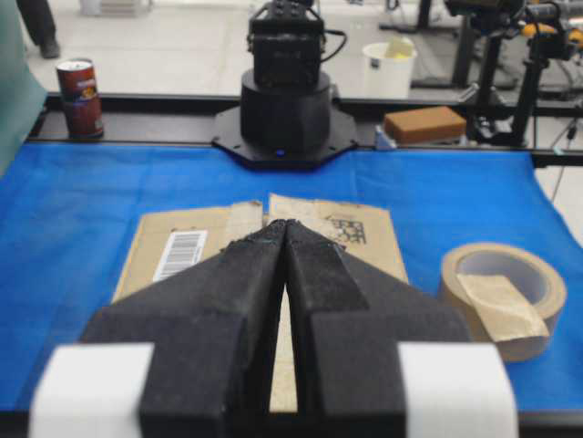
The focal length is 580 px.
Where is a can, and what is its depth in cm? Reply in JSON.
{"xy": [80, 96], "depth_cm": 84.9}
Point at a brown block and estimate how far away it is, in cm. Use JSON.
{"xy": [424, 123], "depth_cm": 85.1}
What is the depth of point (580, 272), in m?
0.594
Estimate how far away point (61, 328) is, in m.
0.518
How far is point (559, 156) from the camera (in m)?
0.810
